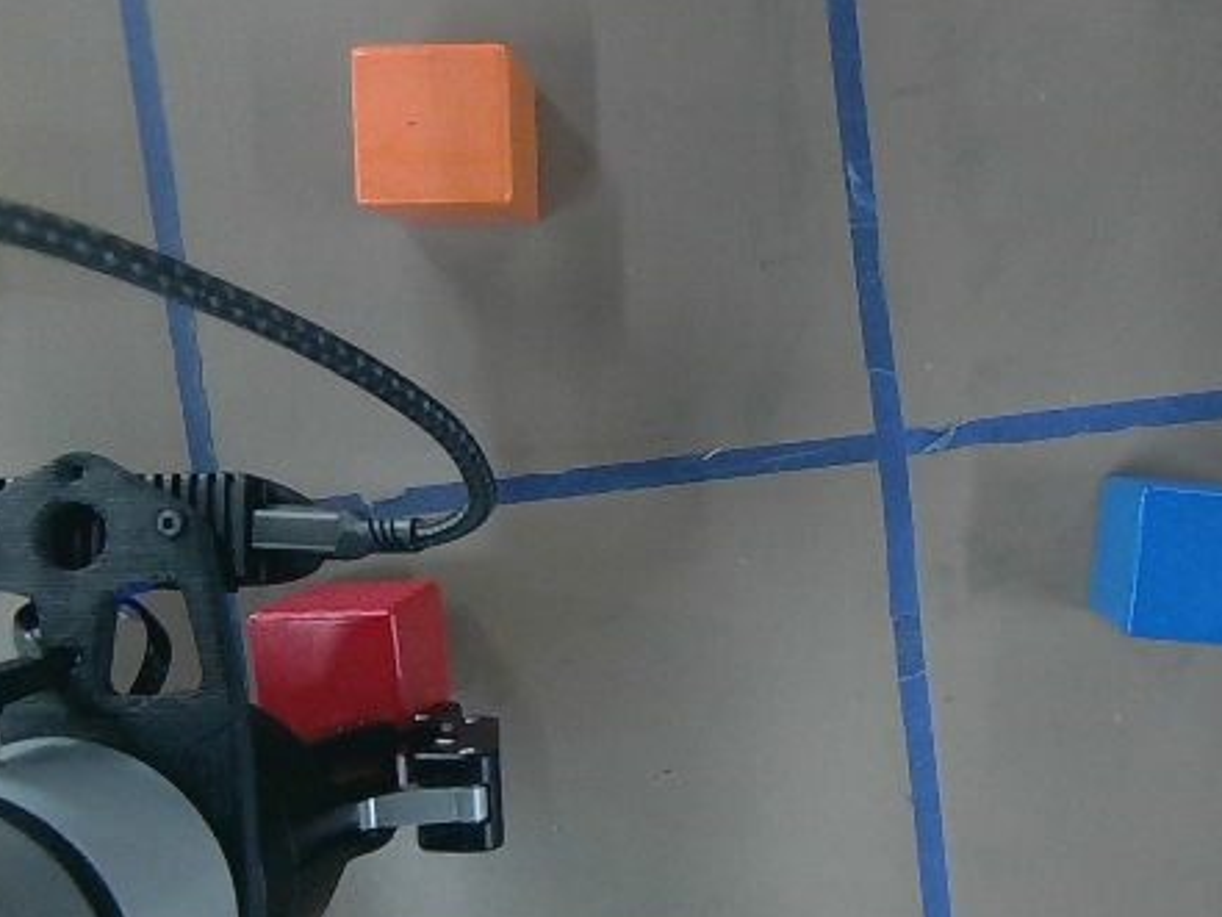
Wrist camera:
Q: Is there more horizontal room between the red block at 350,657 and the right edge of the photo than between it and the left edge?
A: yes
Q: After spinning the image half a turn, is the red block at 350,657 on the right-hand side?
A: yes
